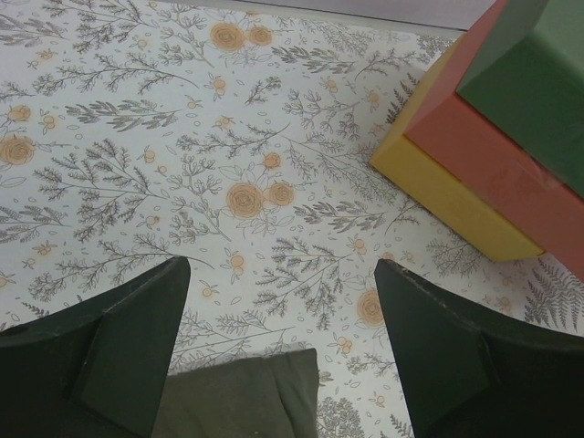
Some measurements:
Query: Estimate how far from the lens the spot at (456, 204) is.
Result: 38.6 cm
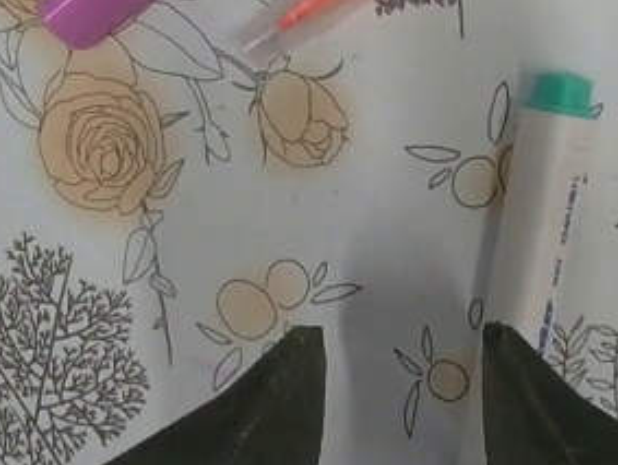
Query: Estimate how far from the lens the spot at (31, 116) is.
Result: 17.5 cm
